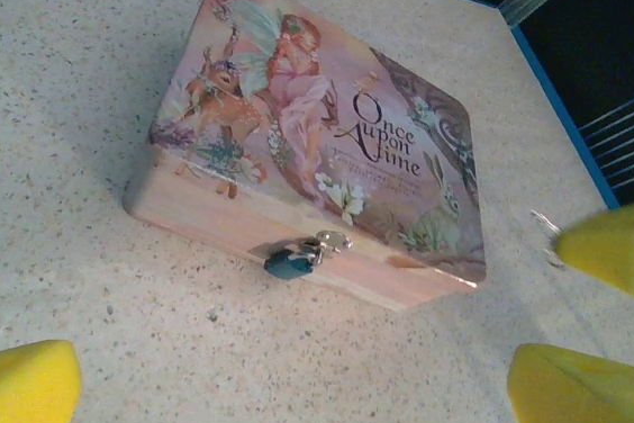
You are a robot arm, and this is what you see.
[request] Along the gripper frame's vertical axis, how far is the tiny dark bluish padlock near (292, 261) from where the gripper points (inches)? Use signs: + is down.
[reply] 3.6
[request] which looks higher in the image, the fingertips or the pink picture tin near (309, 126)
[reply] the pink picture tin near (309, 126)
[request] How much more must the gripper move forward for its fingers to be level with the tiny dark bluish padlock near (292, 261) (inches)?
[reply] 6.7
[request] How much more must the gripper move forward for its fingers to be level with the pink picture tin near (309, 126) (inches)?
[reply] 8.1
